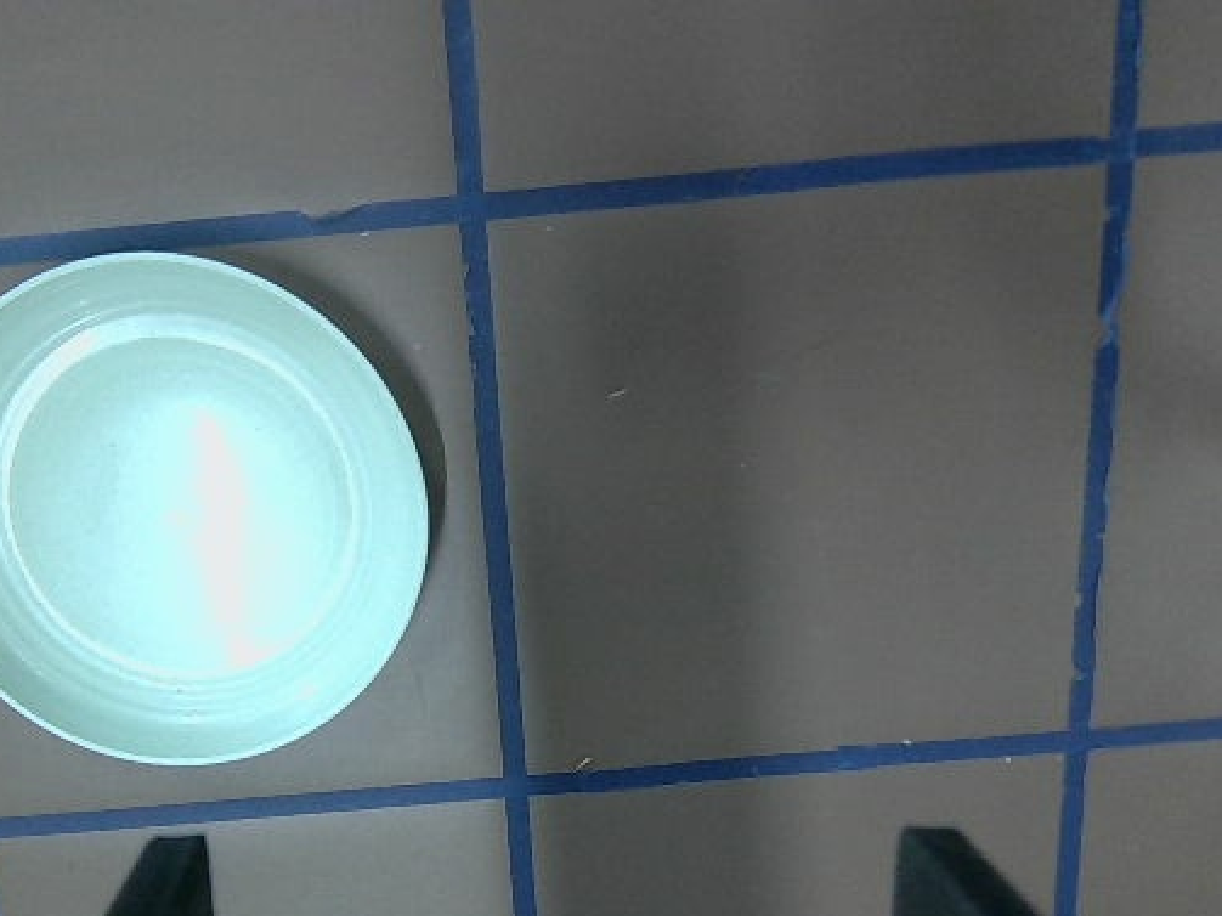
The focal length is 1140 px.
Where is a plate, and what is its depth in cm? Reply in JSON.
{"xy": [166, 499], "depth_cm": 44.5}
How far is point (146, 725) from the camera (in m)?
0.46
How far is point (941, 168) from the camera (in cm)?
41.6
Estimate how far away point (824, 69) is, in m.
0.41
